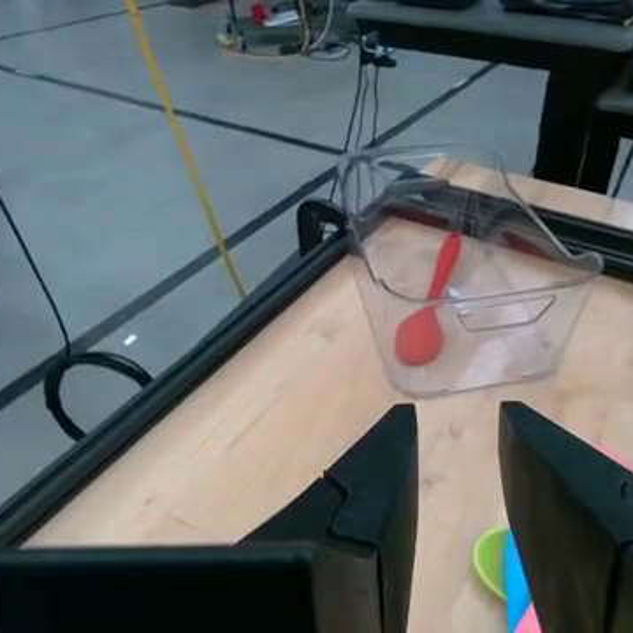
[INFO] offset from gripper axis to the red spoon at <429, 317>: 0.4 in right and 3.0 in down
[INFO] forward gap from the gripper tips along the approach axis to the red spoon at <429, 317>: 10.9 in
